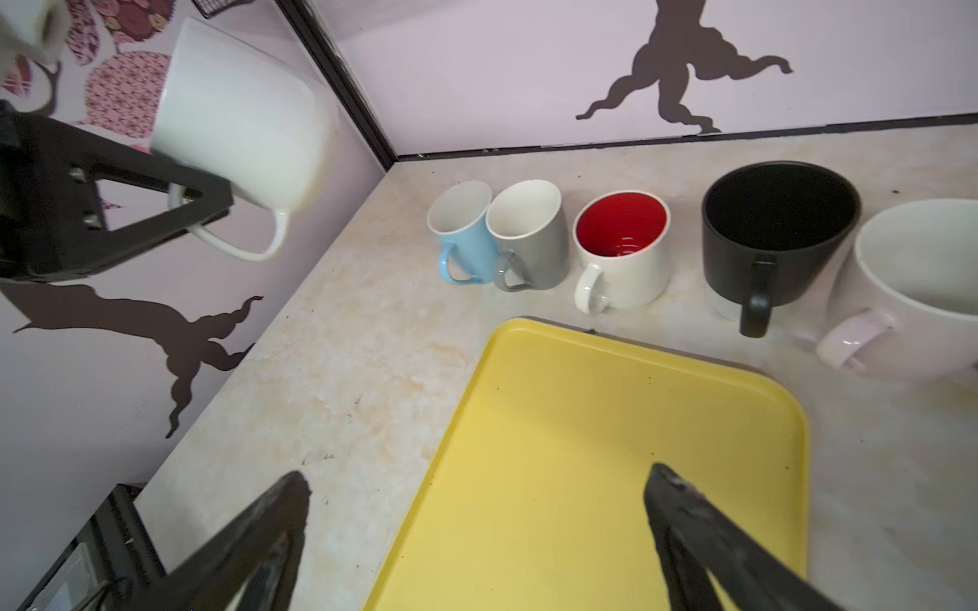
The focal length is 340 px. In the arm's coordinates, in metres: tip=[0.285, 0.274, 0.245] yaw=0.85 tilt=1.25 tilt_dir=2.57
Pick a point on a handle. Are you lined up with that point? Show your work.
Handle: at (174, 200)
Going straight down, the gripper lands at: (596, 573)
Offset right in the picture ≈ -0.161 m
Offset up in the picture ≈ 0.146 m
Picture right, in the arm's axes = (cos(yaw), sin(yaw)) = (cos(0.85), sin(0.85)) = (0.660, 0.751)
Picture up, in the arm's axes = (-sin(yaw), cos(yaw)) = (-0.751, 0.660)
Move = offset right × picture right + offset up × picture up = -0.161 × (0.660, 0.751) + 0.146 × (-0.751, 0.660) = (-0.216, -0.025) m
Goal = tip + move = (0.285, 0.274) + (-0.216, -0.025) = (0.069, 0.249) m
Length of the move = √((-0.216)² + (-0.025)²) = 0.217 m
Lined up (within 0.02 m)? 0.217 ≥ 0.02, so no
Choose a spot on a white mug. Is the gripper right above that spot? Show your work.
White mug: at (246, 119)
Going straight down, the gripper lands at: (596, 573)
Offset right in the picture ≈ -0.109 m
Offset up in the picture ≈ 0.176 m
Picture right, in the arm's axes = (cos(yaw), sin(yaw)) = (cos(0.85), sin(0.85)) = (0.660, 0.751)
Picture up, in the arm's axes = (-sin(yaw), cos(yaw)) = (-0.751, 0.660)
Move = offset right × picture right + offset up × picture up = -0.109 × (0.660, 0.751) + 0.176 × (-0.751, 0.660) = (-0.204, 0.034) m
Goal = tip + move = (0.285, 0.274) + (-0.204, 0.034) = (0.081, 0.308) m
Length of the move = √((-0.204)² + 0.034²) = 0.207 m
Lined up (within 0.02 m)? 0.207 ≥ 0.02, so no
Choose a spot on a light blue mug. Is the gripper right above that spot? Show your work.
Light blue mug: at (456, 213)
Going straight down, the gripper lands at: (596, 573)
Offset right in the picture ≈ -0.077 m
Offset up in the picture ≈ 0.338 m
Picture right, in the arm's axes = (cos(yaw), sin(yaw)) = (cos(0.85), sin(0.85)) = (0.660, 0.751)
Picture up, in the arm's axes = (-sin(yaw), cos(yaw)) = (-0.751, 0.660)
Move = offset right × picture right + offset up × picture up = -0.077 × (0.660, 0.751) + 0.338 × (-0.751, 0.660) = (-0.305, 0.165) m
Goal = tip + move = (0.285, 0.274) + (-0.305, 0.165) = (-0.020, 0.439) m
Length of the move = √((-0.305)² + 0.165²) = 0.347 m
Lined up (within 0.02 m)? 0.347 ≥ 0.02, so no
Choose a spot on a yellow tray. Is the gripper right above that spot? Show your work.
Yellow tray: at (524, 529)
Going straight down, the gripper lands at: (596, 573)
Offset right in the picture ≈ -0.051 m
Offset up in the picture ≈ 0.029 m
Picture right, in the arm's axes = (cos(yaw), sin(yaw)) = (cos(0.85), sin(0.85)) = (0.660, 0.751)
Picture up, in the arm's axes = (-sin(yaw), cos(yaw)) = (-0.751, 0.660)
Move = offset right × picture right + offset up × picture up = -0.051 × (0.660, 0.751) + 0.029 × (-0.751, 0.660) = (-0.055, -0.019) m
Goal = tip + move = (0.285, 0.274) + (-0.055, -0.019) = (0.230, 0.255) m
Length of the move = √((-0.055)² + (-0.019)²) = 0.058 m
Lined up (within 0.02 m)? 0.058 ≥ 0.02, so no
